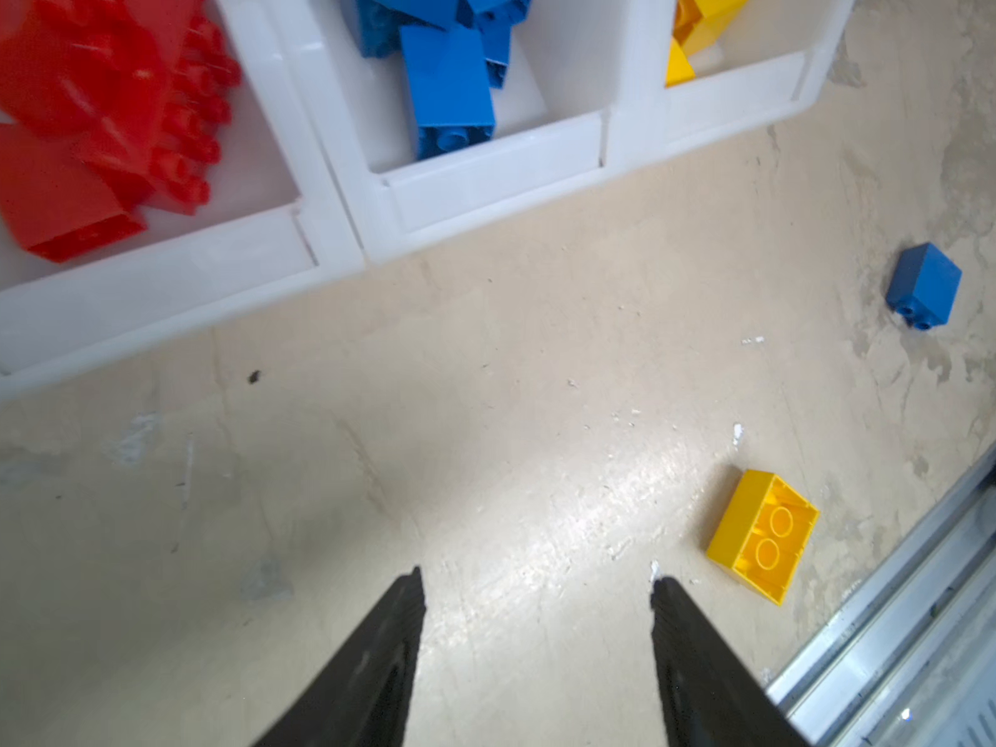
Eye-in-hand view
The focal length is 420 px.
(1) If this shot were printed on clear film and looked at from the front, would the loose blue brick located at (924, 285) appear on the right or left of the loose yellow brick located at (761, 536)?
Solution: Right
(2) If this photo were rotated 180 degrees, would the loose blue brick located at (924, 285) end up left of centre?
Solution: Yes
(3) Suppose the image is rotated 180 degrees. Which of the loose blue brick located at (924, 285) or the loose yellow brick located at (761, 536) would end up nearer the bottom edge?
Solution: The loose blue brick
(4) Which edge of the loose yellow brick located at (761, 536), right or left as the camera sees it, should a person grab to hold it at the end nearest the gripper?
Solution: Left
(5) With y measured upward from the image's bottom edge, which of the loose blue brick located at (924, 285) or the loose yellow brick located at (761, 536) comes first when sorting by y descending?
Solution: The loose blue brick
